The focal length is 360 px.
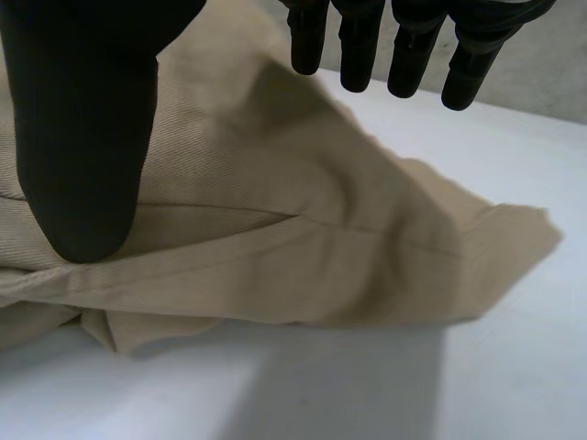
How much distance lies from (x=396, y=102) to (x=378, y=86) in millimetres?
105

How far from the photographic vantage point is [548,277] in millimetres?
213

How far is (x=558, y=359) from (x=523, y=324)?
21mm

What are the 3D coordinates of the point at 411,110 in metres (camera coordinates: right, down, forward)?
(0.170, -0.150, 0.506)

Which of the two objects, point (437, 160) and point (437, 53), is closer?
point (437, 160)

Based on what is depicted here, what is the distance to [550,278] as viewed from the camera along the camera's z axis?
21.3 cm

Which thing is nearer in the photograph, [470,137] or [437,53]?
[470,137]

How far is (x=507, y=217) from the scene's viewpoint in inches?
10.12

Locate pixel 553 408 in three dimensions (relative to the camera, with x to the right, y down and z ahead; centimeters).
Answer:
(10.4, 7.6, 14.2)

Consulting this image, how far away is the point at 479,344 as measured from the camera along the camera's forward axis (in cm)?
16.5

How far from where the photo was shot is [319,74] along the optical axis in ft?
2.148

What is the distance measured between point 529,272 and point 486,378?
9.2cm

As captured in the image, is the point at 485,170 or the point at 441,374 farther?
the point at 485,170

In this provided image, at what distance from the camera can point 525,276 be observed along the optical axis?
8.24 inches

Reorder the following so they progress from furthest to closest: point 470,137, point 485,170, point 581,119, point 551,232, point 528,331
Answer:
point 581,119
point 470,137
point 485,170
point 551,232
point 528,331

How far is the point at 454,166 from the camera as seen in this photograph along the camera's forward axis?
0.343m

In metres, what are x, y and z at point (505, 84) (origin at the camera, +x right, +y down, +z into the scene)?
(0.360, -0.221, 0.598)

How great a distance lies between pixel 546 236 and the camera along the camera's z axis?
247 millimetres

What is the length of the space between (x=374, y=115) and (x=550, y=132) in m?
0.263

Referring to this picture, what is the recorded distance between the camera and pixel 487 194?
29.7 centimetres

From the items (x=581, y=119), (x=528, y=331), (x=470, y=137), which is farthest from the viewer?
(x=581, y=119)

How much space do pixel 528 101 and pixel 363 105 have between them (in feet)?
1.038

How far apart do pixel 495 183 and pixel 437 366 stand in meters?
0.224
